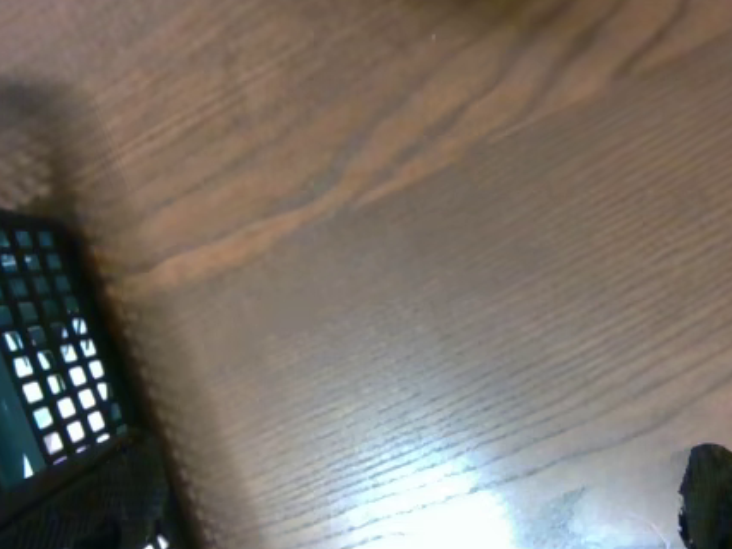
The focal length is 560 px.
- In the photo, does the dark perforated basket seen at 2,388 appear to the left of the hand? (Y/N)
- Y
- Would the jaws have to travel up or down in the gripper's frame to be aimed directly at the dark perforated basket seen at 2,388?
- The gripper should go down.
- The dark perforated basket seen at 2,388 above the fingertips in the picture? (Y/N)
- Y.
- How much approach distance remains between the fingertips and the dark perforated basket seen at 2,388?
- Close to 118mm.
